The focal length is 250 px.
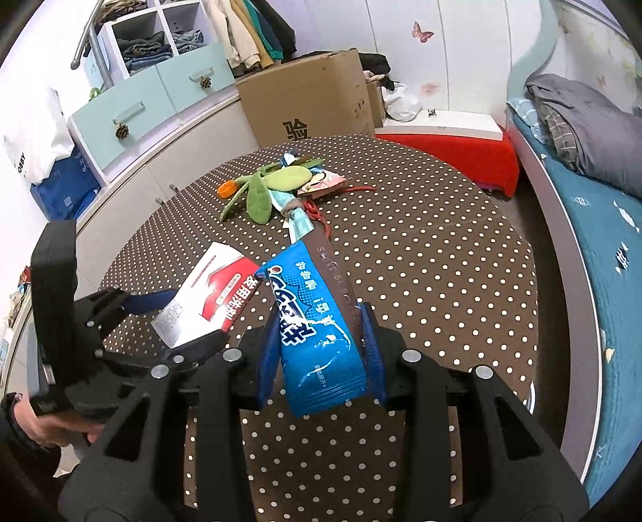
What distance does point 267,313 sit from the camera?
0.187 m

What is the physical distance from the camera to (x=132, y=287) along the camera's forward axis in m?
0.260

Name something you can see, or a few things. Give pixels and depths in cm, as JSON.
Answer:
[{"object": "cardboard box", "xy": [308, 100], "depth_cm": 79.6}, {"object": "blue snack wrapper", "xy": [316, 329], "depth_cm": 9.5}]

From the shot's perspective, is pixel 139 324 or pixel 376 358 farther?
pixel 139 324

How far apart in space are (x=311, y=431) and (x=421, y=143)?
126.3 centimetres

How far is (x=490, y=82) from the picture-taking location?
0.928m

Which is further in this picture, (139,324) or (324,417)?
(139,324)

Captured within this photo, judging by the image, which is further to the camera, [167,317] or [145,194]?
[145,194]

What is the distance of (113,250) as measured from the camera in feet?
1.782

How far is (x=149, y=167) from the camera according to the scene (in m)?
0.616

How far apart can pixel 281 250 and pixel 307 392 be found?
16.2cm

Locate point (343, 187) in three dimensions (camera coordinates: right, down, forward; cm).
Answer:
(2.3, -6.9, 27.7)

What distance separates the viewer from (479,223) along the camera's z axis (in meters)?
0.191

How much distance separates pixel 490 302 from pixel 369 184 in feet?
0.595

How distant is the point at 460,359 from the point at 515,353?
0.131ft

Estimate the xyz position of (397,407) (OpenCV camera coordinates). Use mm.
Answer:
(23, 49, 62)

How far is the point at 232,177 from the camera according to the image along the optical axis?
0.386 meters

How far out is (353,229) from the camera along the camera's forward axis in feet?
0.744
